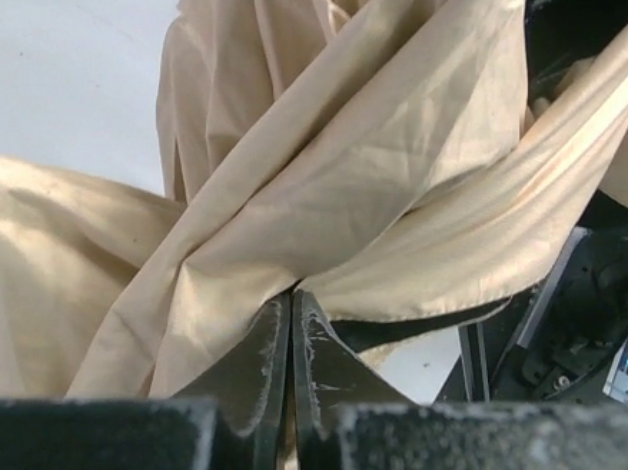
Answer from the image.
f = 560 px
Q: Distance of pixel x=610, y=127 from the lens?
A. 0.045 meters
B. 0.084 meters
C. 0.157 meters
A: C
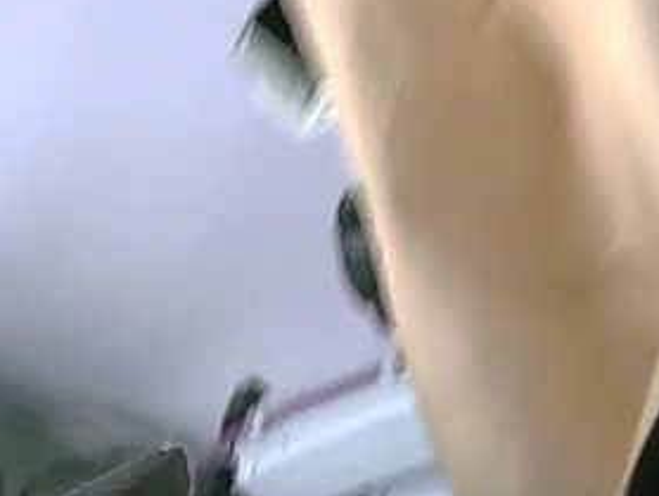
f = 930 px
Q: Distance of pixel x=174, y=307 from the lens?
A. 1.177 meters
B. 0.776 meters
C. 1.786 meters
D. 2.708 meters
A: B
